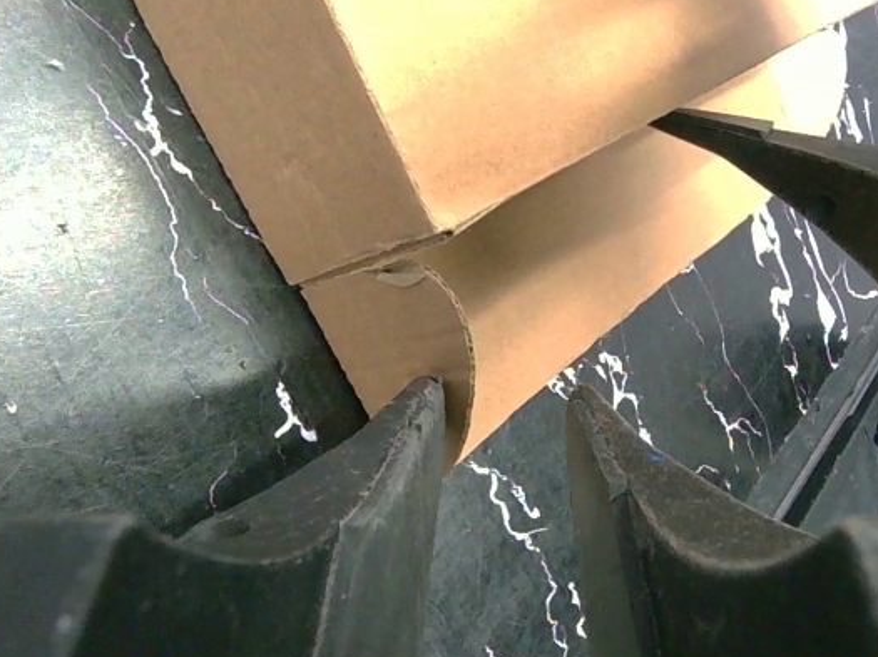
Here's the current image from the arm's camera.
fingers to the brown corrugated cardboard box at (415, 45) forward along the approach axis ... 4.0 cm
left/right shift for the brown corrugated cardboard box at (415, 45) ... Left: 1.6 cm
